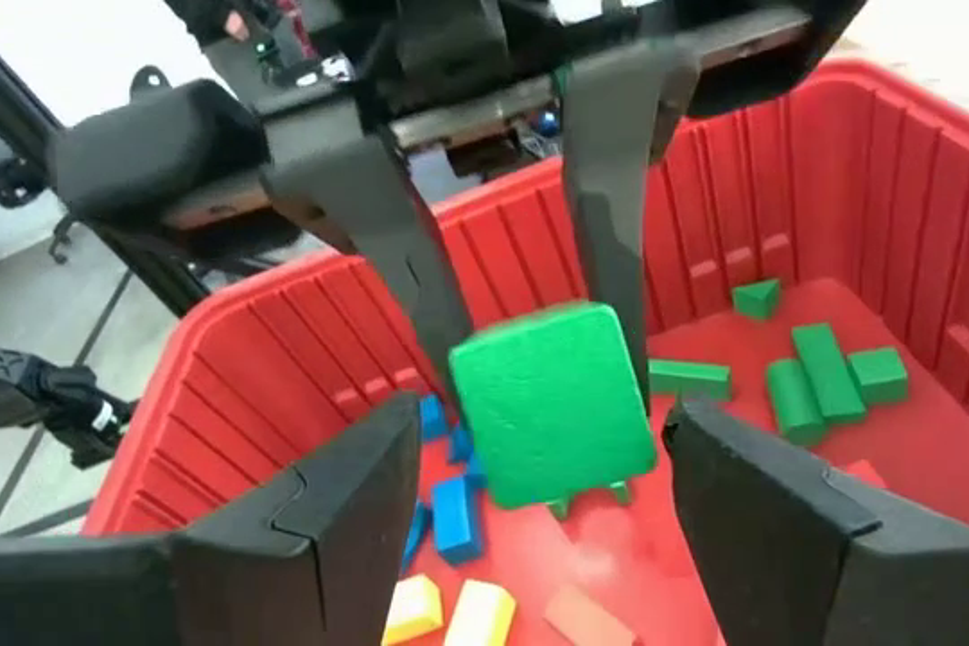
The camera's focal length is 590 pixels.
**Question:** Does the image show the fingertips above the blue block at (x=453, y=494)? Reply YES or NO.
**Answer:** YES.

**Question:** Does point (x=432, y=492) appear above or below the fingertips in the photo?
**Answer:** Below.

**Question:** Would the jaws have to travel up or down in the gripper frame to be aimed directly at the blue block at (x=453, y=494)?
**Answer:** Down.

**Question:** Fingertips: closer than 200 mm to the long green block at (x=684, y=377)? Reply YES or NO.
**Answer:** NO.

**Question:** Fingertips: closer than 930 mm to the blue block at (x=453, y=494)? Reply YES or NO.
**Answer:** YES.

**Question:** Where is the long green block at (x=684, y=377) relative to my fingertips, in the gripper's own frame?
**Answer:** 141 mm right, 156 mm down and 338 mm forward.

